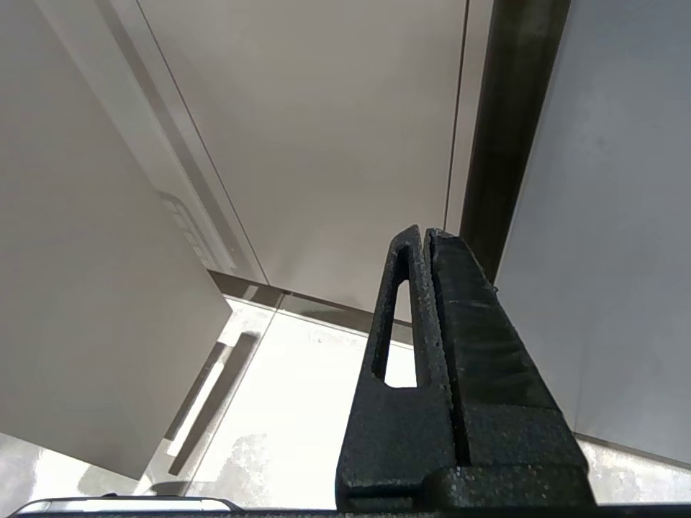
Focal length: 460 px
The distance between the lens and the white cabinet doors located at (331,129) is 49.3 cm.
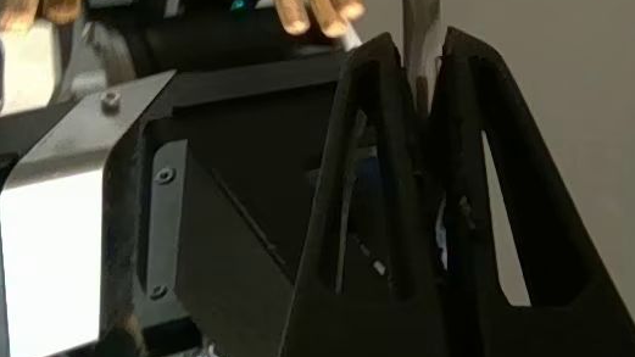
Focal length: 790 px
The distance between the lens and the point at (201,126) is 44.5 cm.
